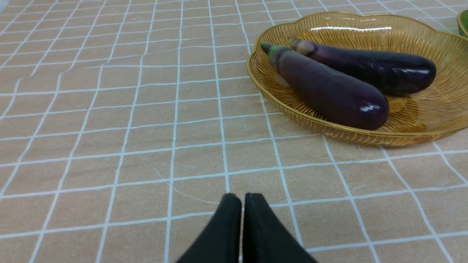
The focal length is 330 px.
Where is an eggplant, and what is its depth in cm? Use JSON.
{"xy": [343, 98], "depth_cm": 28.6}
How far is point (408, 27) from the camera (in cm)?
38.6
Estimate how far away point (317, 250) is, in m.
0.22
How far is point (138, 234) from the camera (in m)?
0.24
